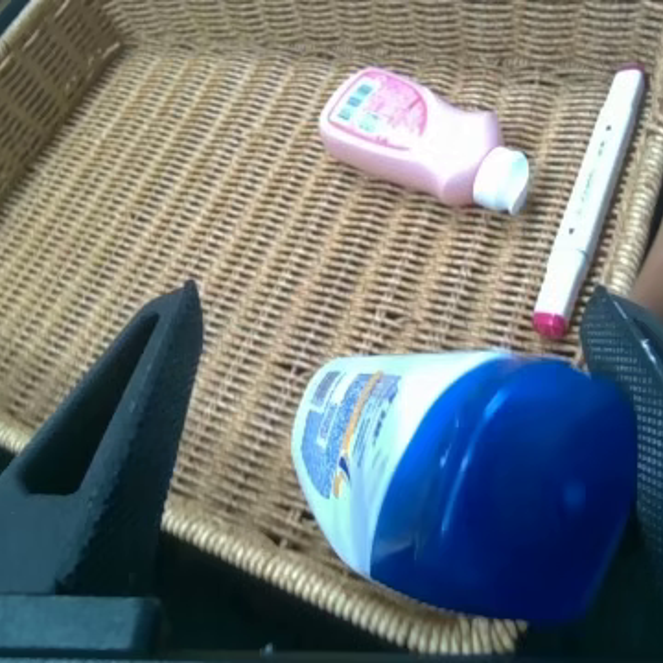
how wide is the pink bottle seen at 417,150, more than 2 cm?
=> yes
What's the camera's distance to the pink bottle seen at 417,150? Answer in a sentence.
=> The camera is separated from the pink bottle seen at 417,150 by 11.2 in.
